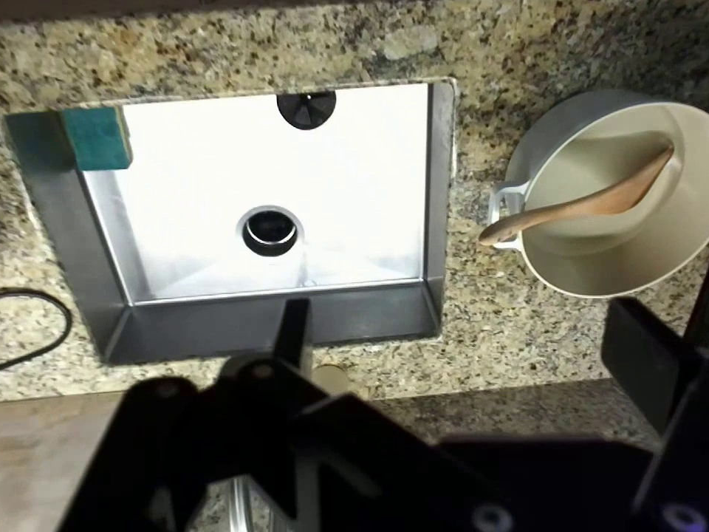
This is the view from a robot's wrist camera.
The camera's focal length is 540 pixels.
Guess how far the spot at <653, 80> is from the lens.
63.6 centimeters from the camera.
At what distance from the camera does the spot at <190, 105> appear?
I'd estimate 75.5 centimeters.
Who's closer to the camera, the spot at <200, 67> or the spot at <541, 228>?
The closer one is the spot at <200, 67>.
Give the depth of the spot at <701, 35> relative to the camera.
61.3 centimeters or so.
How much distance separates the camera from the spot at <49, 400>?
Its depth is about 89.6 centimeters.
